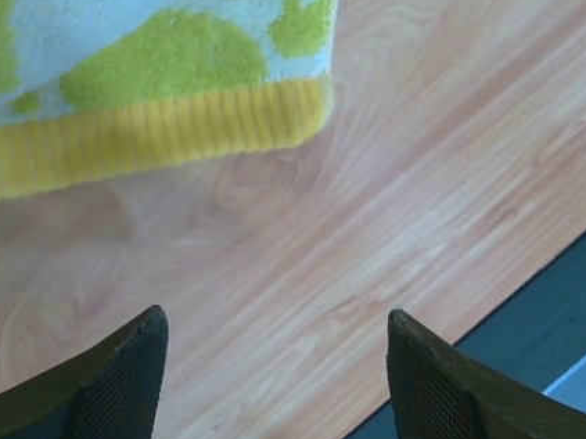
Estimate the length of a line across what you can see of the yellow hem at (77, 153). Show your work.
Actual size ≈ 1.7 cm
Opposite edges: (70, 115), (83, 180)
Size in the image = sqrt((83 - 70)^2 + (180 - 115)^2) = 66 px
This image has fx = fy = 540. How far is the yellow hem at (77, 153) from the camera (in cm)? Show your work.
Depth = focal length * actual size / size in the image = 540 * 1.7 / 66 = 13.9 cm
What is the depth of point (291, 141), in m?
0.16
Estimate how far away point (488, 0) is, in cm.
17.4
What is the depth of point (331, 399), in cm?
26.5
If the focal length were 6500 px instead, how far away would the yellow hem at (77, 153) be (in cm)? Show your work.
Depth = focal length * actual size / size in the image = 6500 * 1.7 / 66 = 167.4 cm
